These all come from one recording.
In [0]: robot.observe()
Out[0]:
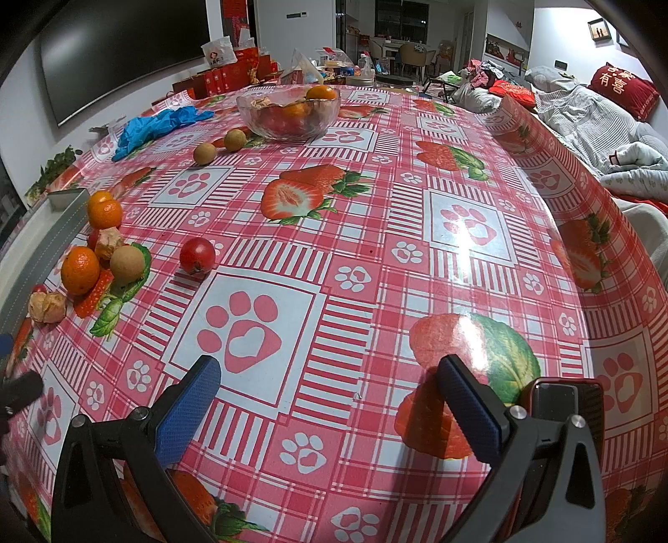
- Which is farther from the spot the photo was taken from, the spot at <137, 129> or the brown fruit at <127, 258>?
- the spot at <137, 129>
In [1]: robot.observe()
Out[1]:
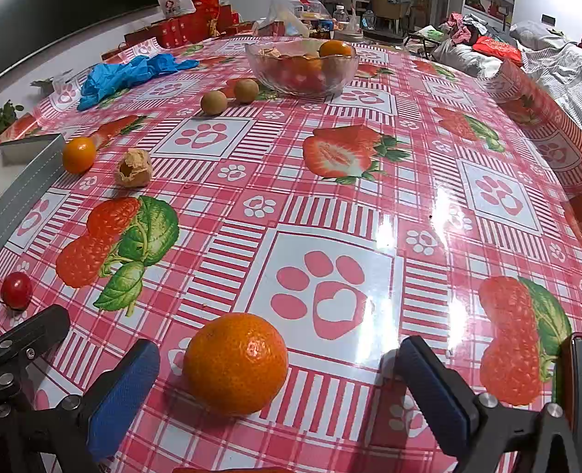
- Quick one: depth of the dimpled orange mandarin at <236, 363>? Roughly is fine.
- 8 cm
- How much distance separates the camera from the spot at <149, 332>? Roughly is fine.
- 11 cm
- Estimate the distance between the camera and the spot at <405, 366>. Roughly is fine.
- 10 cm
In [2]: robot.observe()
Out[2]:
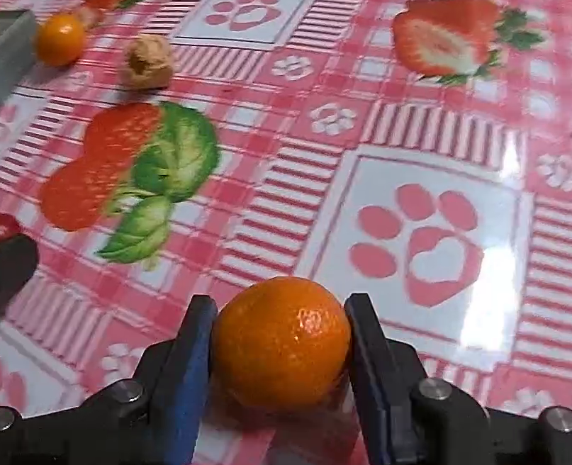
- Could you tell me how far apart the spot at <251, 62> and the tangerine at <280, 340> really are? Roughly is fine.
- 15 cm
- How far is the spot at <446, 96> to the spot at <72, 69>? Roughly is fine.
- 22 cm
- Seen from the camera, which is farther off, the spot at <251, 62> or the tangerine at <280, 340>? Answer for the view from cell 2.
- the spot at <251, 62>
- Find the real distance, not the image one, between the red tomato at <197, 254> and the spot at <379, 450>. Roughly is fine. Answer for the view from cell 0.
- 14 cm
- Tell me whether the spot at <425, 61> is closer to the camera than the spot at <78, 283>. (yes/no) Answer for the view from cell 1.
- no
